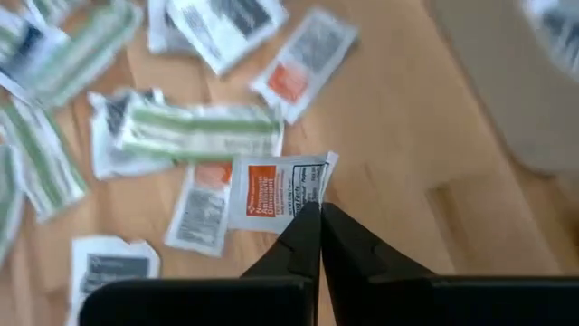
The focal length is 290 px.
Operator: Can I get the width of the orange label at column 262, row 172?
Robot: 1.4 cm
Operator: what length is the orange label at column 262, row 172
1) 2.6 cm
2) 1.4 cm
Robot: 1) 2.6 cm
